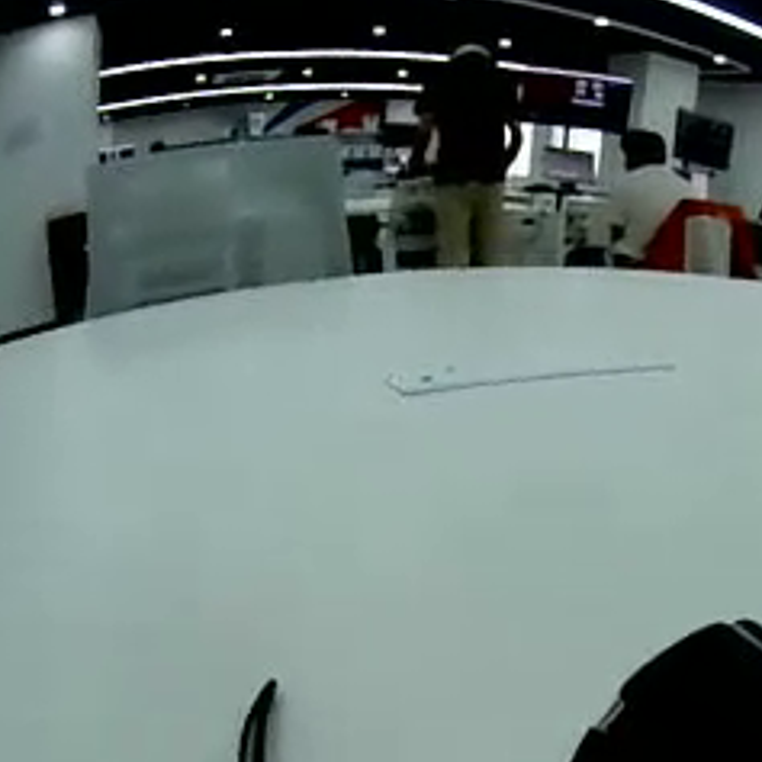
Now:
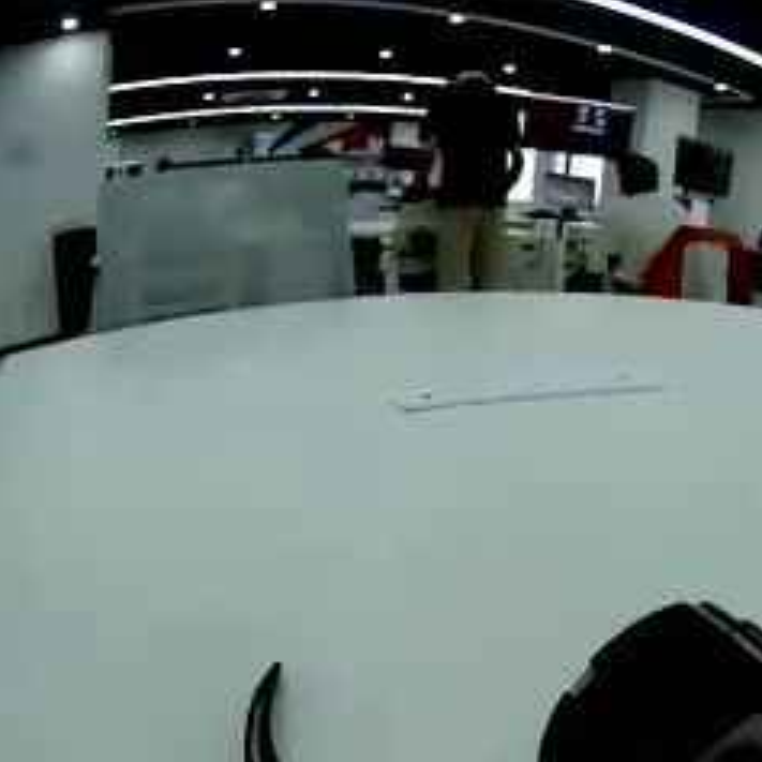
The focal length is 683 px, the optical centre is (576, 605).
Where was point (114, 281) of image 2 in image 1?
[107, 265]
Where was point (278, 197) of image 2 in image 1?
[272, 177]
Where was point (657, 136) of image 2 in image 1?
[656, 109]
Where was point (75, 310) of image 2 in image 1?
[70, 296]
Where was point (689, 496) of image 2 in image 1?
[705, 485]
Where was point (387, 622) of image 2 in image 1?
[389, 630]
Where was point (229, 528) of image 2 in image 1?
[221, 528]
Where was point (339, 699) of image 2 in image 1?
[340, 719]
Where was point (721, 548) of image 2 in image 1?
[742, 541]
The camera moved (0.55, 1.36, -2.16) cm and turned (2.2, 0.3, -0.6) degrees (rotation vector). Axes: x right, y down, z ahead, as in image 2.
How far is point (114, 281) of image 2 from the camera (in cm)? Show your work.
Same point in image 1: (107, 265)
Lens distortion: too large to triangulate
Depth by eye ≈ 94.8 cm
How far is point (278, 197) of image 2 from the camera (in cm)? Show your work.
Same point in image 1: (272, 177)
Lens distortion: too large to triangulate
Depth by eye ≈ 102.1 cm
